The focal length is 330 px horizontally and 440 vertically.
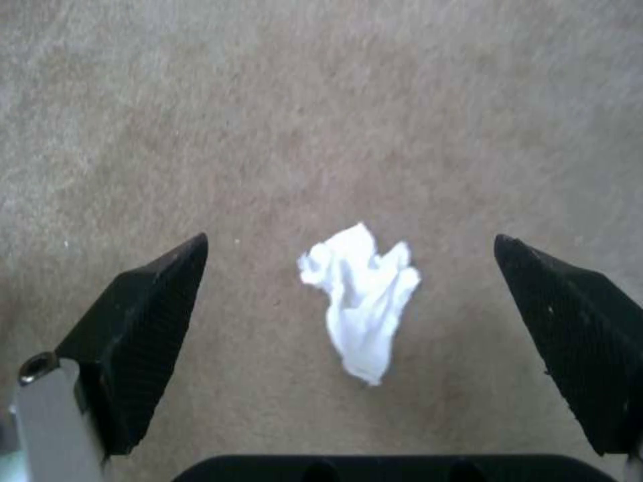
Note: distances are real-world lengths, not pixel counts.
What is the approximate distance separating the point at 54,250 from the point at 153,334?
0.900ft

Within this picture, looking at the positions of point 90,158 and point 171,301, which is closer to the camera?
point 171,301

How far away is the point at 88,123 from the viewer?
0.334m

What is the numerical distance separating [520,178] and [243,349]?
0.263 m

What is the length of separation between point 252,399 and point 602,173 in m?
0.334

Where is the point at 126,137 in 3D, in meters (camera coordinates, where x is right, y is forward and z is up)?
(-0.195, 0.325, 0.076)

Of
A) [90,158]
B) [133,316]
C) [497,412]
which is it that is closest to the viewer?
[133,316]

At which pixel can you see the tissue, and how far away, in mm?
(361,301), 255 mm

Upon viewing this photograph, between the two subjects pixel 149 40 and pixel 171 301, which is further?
pixel 149 40

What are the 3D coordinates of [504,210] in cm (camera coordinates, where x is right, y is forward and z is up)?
(15.8, 28.0, 1.8)

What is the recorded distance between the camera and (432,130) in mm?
313

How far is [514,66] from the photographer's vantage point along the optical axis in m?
0.338

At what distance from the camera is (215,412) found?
0.233 m

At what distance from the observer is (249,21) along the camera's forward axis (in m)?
0.379

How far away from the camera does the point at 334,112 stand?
32.5 centimetres

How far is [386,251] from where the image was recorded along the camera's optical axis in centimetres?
27.1

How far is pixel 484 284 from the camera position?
0.257 m

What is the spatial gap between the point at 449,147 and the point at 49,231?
369mm
